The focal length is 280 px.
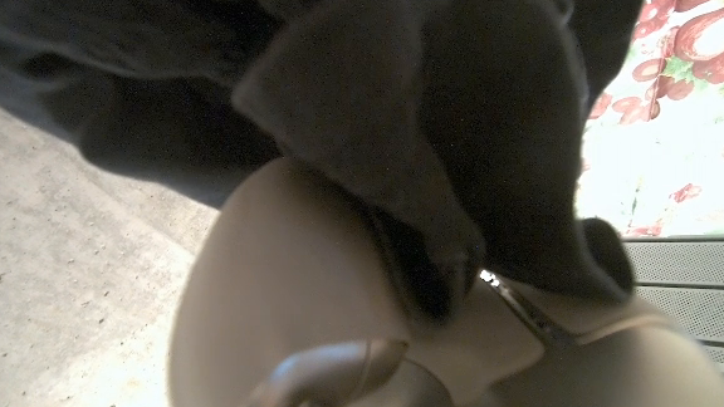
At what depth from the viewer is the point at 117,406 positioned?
64.4cm

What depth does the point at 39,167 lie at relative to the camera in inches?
22.66

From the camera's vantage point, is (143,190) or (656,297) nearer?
(143,190)

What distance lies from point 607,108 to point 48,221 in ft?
3.370

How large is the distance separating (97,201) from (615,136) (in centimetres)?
102.4

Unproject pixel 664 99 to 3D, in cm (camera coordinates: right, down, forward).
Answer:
(41.1, -12.9, 38.2)

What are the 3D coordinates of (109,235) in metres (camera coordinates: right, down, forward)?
(-0.590, 0.070, 0.660)

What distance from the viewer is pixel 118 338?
25.89 inches

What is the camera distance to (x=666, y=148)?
0.419m

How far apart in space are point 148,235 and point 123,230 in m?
0.054

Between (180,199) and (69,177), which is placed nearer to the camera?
(69,177)

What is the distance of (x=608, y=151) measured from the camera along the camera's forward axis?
45.3cm

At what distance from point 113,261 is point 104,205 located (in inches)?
4.84

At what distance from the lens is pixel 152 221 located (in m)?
0.738

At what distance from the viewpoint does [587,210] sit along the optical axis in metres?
0.545

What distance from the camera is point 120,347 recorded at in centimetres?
65.8

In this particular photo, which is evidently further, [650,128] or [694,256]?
[694,256]
